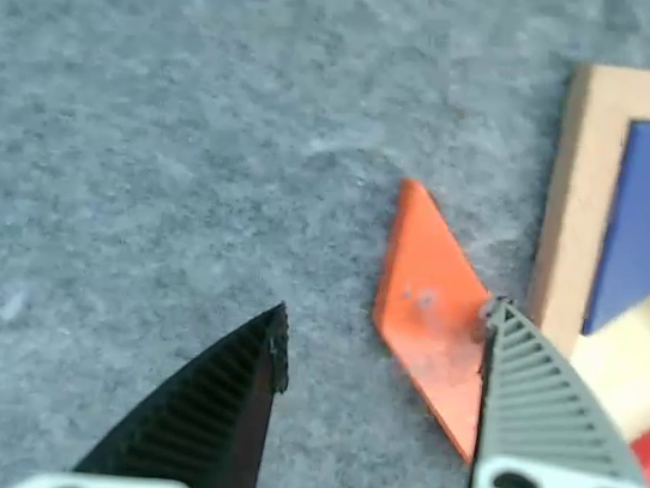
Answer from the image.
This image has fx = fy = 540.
How far away does the surface at <215, 174> sit from the point where this was shot? A rough figure will do. Answer: 12 centimeters.
Please report the distance between the lens and the surface at <355, 267>. A rough figure will do. Answer: 13 centimeters.
Would you say the surface at <413, 410> lies more than 29 centimeters from where the camera is? Answer: No.
Work out whether the surface at <645, 236> or the surface at <393, 487> is the more distant one. Answer: The surface at <393, 487>.
Report the depth value at the surface at <471, 163>. A rough figure will do. Answer: 12 centimeters.
